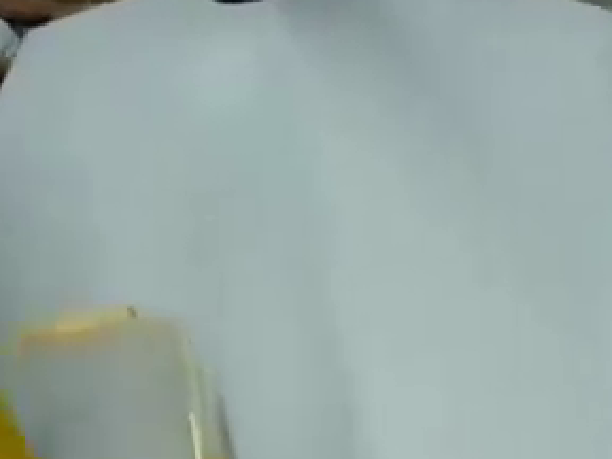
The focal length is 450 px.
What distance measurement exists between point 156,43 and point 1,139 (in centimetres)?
18.0

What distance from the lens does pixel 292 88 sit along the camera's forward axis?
0.367 m

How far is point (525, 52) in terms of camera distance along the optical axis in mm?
445

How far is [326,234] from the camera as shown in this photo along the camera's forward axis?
0.280 metres

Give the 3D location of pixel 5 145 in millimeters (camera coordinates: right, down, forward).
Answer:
(-264, -92, 339)

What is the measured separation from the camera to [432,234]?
11.18 inches

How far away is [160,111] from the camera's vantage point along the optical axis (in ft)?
1.150

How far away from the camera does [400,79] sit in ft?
1.253

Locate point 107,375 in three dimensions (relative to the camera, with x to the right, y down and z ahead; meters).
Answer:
(-0.110, 0.079, 0.223)

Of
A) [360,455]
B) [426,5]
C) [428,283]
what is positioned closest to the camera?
[360,455]

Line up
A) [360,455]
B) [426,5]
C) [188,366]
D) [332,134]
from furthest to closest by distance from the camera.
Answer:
[426,5]
[332,134]
[188,366]
[360,455]

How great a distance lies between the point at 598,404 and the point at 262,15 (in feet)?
1.503

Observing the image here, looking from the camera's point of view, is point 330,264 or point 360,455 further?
point 330,264

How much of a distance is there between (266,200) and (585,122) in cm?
33.1

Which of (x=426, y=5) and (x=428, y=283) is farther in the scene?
(x=426, y=5)

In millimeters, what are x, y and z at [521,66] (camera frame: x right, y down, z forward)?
(232, -184, 422)

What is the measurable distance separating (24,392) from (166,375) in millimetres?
92

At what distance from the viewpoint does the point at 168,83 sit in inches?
14.73

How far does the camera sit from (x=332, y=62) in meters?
0.393

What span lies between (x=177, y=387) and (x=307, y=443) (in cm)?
7.5

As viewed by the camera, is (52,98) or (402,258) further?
(52,98)

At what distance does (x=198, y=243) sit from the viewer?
274 millimetres

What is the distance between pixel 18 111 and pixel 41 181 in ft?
0.407
